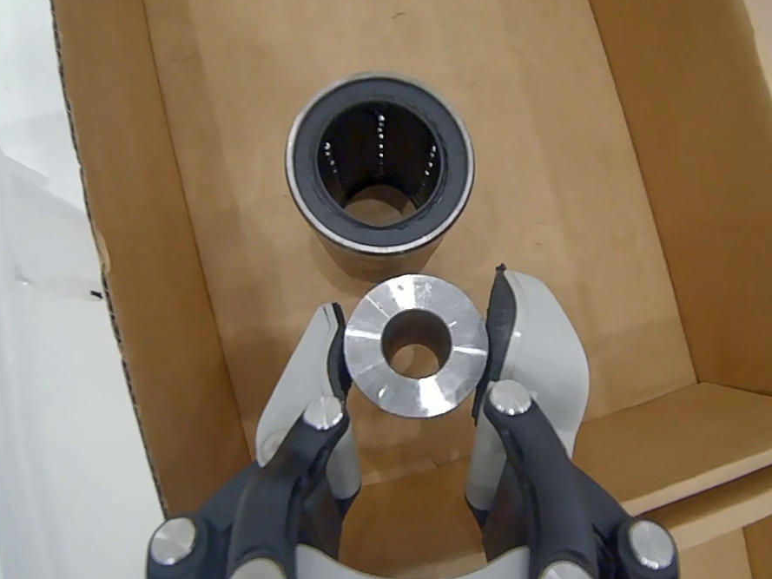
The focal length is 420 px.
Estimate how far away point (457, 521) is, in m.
0.13
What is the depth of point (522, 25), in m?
0.19
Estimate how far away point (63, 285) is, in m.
0.17
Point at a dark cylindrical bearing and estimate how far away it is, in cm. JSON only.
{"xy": [378, 136], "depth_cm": 12.8}
